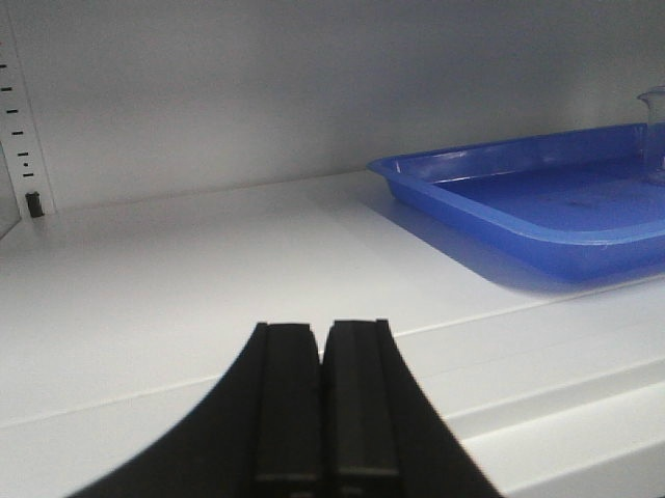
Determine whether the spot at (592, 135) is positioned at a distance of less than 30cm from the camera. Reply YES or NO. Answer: NO
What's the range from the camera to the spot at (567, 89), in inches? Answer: It's 25.3in away.
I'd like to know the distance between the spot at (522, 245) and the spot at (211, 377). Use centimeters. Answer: Estimated: 17.4cm.
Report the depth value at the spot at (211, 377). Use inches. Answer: The depth is 8.3in.
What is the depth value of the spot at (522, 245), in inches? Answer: The camera is 10.9in from the spot at (522, 245).
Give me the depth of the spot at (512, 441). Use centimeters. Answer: Close to 16.9cm.
